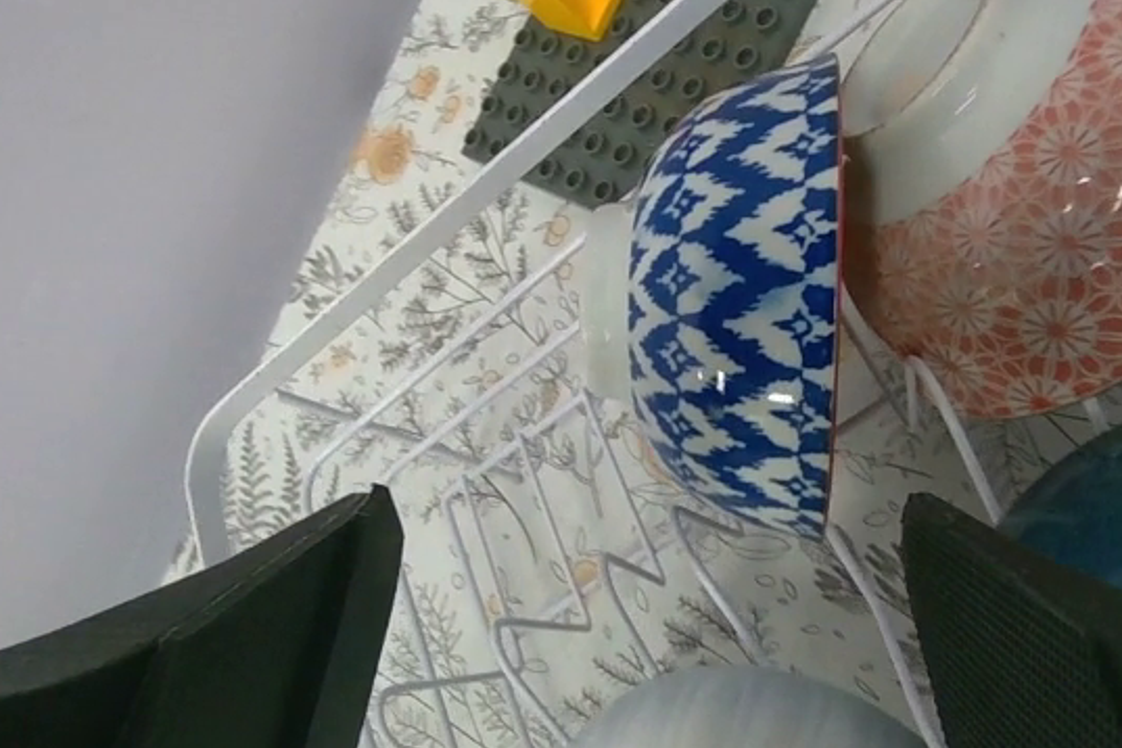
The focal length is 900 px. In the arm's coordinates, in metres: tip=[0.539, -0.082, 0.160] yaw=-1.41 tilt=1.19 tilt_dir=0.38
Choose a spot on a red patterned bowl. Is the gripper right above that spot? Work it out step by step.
Red patterned bowl: at (1106, 86)
Spot straight below the gripper: (775, 534)
Gap right in the picture: about 0.077 m
Gap up in the picture: about 0.073 m
Picture right, in the arm's axes = (cos(yaw), sin(yaw)) = (cos(-1.41), sin(-1.41)) = (0.160, -0.987)
Picture up, in the arm's axes = (-sin(yaw), cos(yaw)) = (0.987, 0.160)
Move = gap right * picture right + gap up * picture up = 0.077 * (0.160, -0.987) + 0.073 * (0.987, 0.160) = (0.084, -0.064) m
New position = tip + move = (0.539, -0.082) + (0.084, -0.064) = (0.623, -0.146) m
Length of the move = sqrt(0.084^2 + (-0.064)^2) = 0.106 m
Lined up (within 0.02 m)? 0.106 >= 0.02, so no
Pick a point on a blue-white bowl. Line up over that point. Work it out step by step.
Blue-white bowl: at (736, 201)
Spot straight below the gripper: (775, 534)
Gap right in the picture: about 0.011 m, ignoring height (the point only appears left of the landing spot because of the viewpoint)
Gap up in the picture: about 0.059 m
Picture right, in the arm's axes = (cos(yaw), sin(yaw)) = (cos(-1.41), sin(-1.41)) = (0.160, -0.987)
Picture up, in the arm's axes = (-sin(yaw), cos(yaw)) = (0.987, 0.160)
Move = gap right * picture right + gap up * picture up = 0.011 * (0.160, -0.987) + 0.059 * (0.987, 0.160) = (0.060, -0.001) m
New position = tip + move = (0.539, -0.082) + (0.060, -0.001) = (0.599, -0.083) m
Length of the move = sqrt(0.060^2 + (-0.001)^2) = 0.060 m
Lined up already (within 0.02 m)? 0.060 >= 0.02, so no
